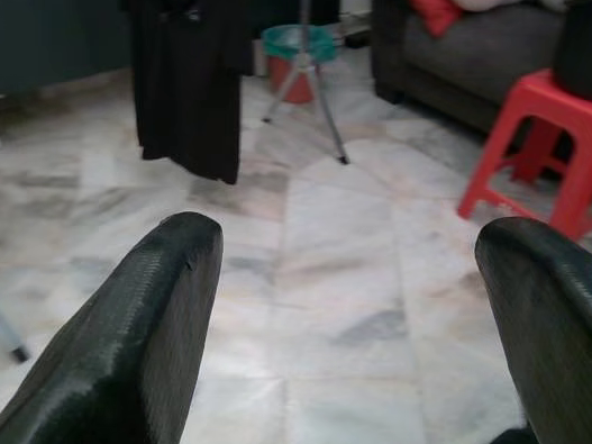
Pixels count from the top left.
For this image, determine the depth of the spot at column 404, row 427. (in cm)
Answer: Roughly 87.6 centimeters.
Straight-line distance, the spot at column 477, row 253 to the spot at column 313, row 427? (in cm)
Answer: Close to 86.8 centimeters.
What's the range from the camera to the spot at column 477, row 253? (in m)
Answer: About 0.104 meters from the camera.
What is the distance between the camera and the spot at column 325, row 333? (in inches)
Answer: 40.4 inches, roughly.
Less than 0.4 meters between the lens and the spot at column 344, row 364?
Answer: no
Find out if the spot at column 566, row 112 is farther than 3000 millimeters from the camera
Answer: no
